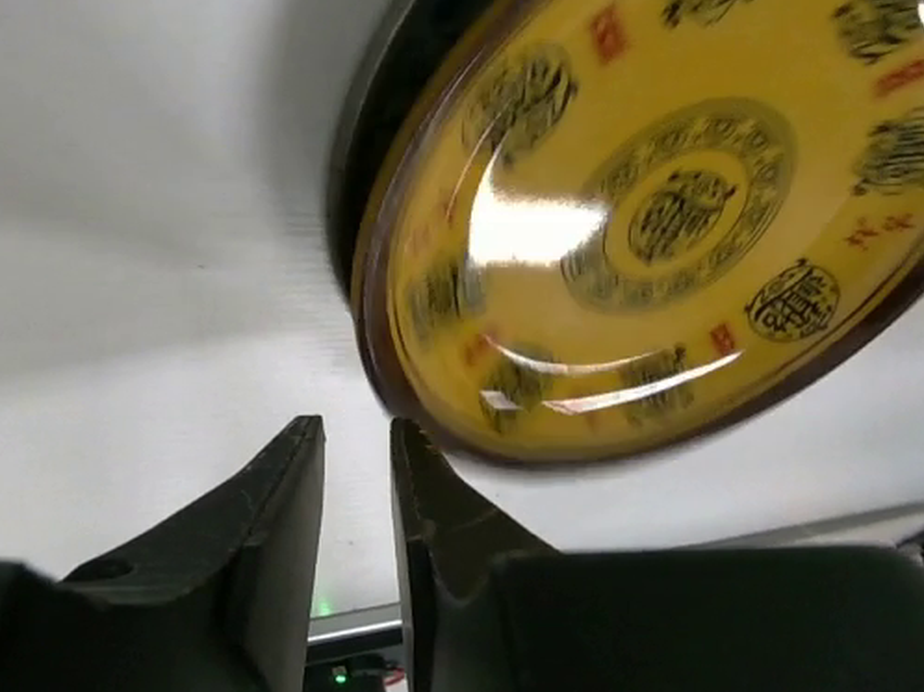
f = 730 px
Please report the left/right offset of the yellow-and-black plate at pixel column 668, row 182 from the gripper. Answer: 0.065 meters right
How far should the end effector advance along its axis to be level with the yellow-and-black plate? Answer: 0.038 meters
